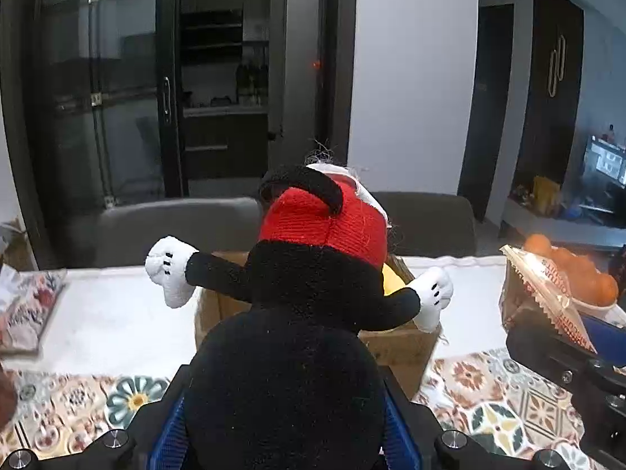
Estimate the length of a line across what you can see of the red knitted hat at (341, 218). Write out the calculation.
True span ~ 3.7 cm
Opposite edges: (274, 202), (387, 230)
Span in the image = sqrt((387 - 274)**2 + (230 - 202)**2) = 116 px
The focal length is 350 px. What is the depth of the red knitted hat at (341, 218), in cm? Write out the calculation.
Depth = focal length * true span / span in the image = 350 * 3.7 / 116 = 11.2 cm
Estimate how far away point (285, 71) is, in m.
1.384
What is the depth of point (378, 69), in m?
1.191
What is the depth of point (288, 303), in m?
0.099
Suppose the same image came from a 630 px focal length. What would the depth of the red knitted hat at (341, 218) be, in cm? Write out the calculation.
Depth = focal length * true span / span in the image = 630 * 3.7 / 116 = 20.1 cm
